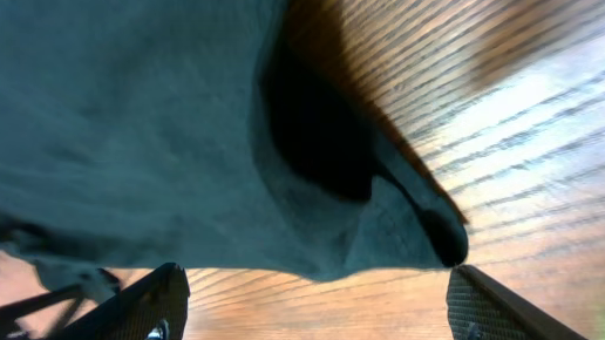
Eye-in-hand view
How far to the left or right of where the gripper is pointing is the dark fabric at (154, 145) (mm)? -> 76 mm to the left
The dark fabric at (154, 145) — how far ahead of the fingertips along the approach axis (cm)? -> 8.8 cm
